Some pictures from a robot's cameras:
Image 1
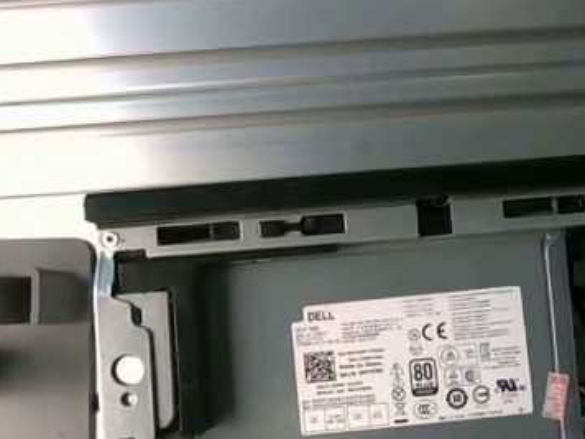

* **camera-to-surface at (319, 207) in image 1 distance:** 20.9 cm.
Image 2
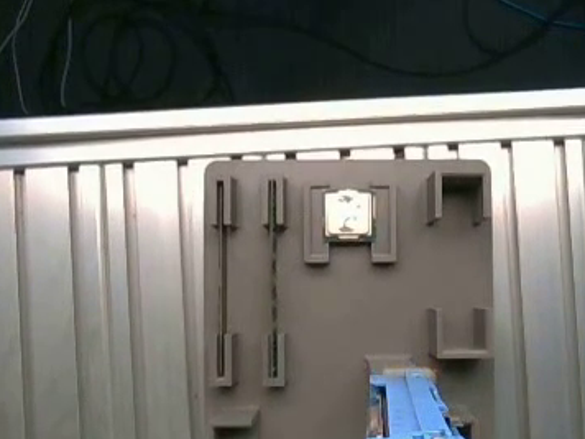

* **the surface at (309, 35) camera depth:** 133.6 cm.
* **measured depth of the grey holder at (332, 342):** 45.8 cm.
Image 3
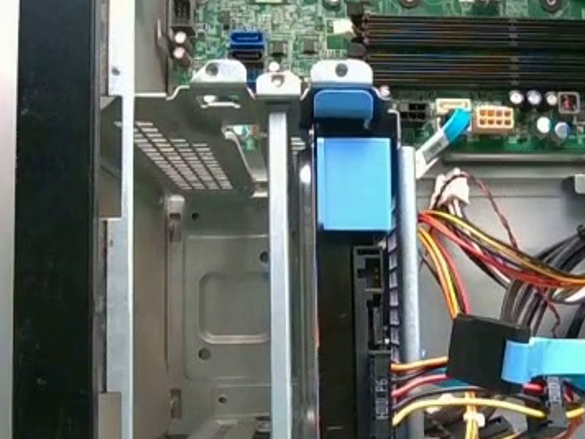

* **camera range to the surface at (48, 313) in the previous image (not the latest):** 48.9 cm.
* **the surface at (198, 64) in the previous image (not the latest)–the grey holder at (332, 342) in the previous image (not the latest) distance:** 100.2 cm.
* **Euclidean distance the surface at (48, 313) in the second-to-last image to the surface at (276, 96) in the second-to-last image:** 91.1 cm.
